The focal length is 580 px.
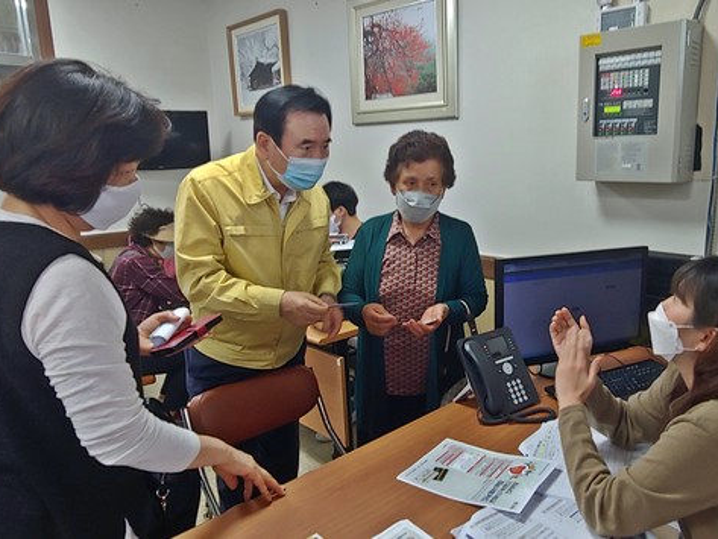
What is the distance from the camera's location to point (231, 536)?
1077 mm

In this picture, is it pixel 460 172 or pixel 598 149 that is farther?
pixel 460 172

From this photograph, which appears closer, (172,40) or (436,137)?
(436,137)

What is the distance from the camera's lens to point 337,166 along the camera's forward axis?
352cm

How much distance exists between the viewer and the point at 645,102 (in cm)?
196

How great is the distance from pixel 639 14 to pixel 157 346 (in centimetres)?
191

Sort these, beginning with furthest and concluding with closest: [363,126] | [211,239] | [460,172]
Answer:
1. [363,126]
2. [460,172]
3. [211,239]

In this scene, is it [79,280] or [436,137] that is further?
[436,137]

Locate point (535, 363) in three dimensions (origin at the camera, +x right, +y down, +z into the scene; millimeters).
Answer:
(529, 282, 1702)

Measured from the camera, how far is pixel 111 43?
4.03 metres

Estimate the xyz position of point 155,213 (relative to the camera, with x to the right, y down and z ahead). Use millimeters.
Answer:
(-960, -266, 2771)

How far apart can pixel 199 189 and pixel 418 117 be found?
1616 millimetres

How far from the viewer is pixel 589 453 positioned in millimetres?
1035

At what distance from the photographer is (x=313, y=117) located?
1.63m

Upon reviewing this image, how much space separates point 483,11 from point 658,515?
7.44 ft

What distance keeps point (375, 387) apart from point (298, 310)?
1.43ft

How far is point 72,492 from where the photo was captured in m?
0.92

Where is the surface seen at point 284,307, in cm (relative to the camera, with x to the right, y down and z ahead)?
(-20, 10, 156)

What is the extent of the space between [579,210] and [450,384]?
3.36ft

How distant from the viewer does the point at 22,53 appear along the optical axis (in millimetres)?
3827

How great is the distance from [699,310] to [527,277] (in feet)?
2.16

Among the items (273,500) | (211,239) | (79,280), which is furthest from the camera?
(211,239)

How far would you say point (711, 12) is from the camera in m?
1.86
